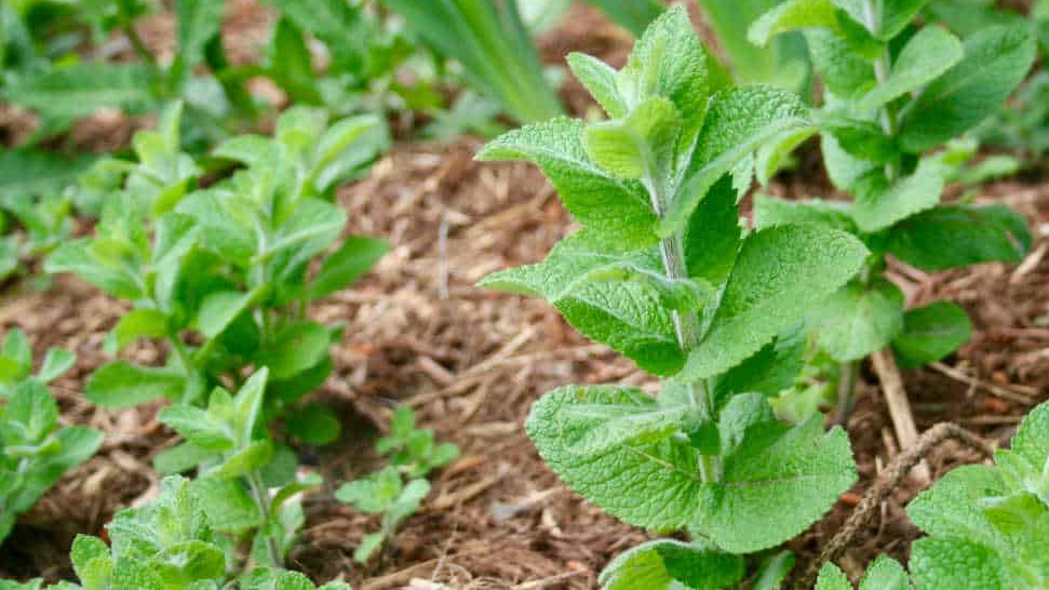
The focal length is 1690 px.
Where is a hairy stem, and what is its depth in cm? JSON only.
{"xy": [687, 345], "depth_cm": 57.5}
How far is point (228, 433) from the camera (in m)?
0.635
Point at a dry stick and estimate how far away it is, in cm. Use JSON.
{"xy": [899, 409], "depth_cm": 70.2}
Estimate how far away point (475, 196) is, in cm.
95.9
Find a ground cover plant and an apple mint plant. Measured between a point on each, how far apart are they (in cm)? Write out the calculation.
Ground cover plant: at (890, 117), depth: about 66.7 cm
Apple mint plant: at (684, 312), depth: about 55.2 cm
Difference in the image plane: about 11.1 cm
Depth difference = 66.7 - 55.2 = 11.5 cm
Total distance = sqrt(difference in the image plane^2 + depth difference^2) = sqrt(11.1^2 + 11.5^2) = 16.0 cm
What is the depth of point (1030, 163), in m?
0.889
